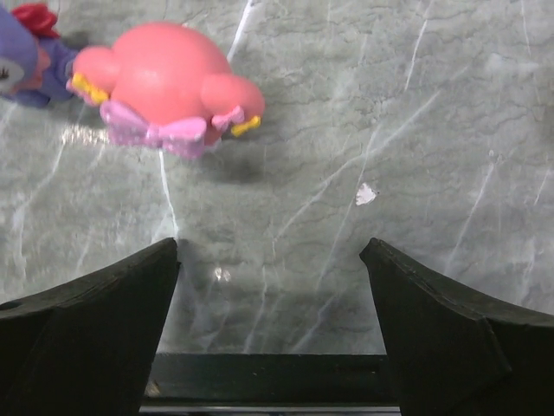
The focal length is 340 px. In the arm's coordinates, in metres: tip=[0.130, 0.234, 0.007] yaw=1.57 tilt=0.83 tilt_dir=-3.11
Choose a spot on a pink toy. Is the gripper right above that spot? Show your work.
Pink toy: at (164, 87)
Going straight down, the gripper lands at: (272, 247)
Offset right in the image: about -0.026 m
Offset up in the image: about 0.055 m
Image right, in the arm's axes = (cos(yaw), sin(yaw)) = (cos(1.57), sin(1.57)) = (0.001, 1.000)
Image up, in the arm's axes = (-sin(yaw), cos(yaw)) = (-1.000, 0.001)
Move = offset right * image right + offset up * image up = -0.026 * (0.001, 1.000) + 0.055 * (-1.000, 0.001) = (-0.055, -0.026) m
Target = tip + move = (0.130, 0.234) + (-0.055, -0.026) = (0.075, 0.208) m
Length of the move = sqrt((-0.055)^2 + (-0.026)^2) = 0.061 m
Lined up (within 0.02 m)? 0.061 >= 0.02, so no
